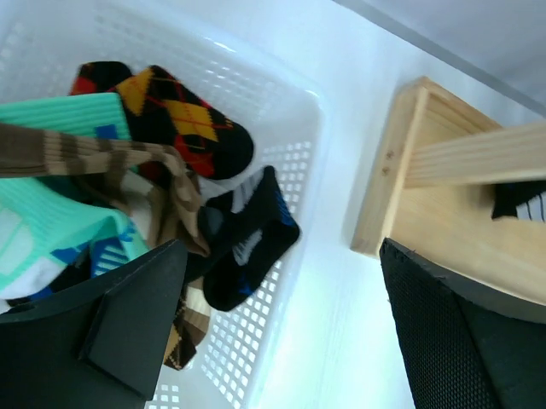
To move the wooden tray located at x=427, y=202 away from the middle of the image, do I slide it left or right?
right
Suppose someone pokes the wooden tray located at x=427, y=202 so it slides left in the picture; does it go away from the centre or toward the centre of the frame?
toward the centre
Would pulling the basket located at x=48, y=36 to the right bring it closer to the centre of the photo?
yes
